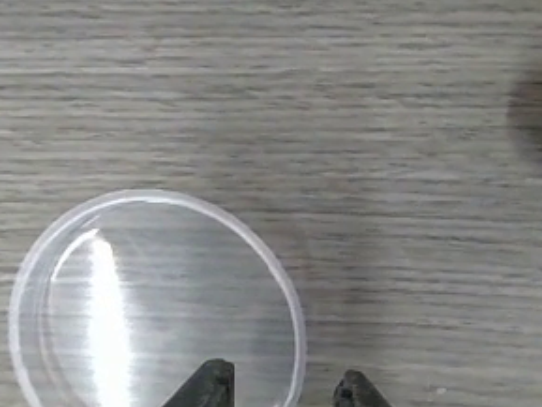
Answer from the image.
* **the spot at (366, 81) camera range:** 5.9 in.
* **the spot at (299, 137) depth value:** 6.1 in.
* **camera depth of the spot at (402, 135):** 5.9 in.
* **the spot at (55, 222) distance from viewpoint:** 6.1 in.
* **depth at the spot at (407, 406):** 6.1 in.
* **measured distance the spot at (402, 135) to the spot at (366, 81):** 0.5 in.
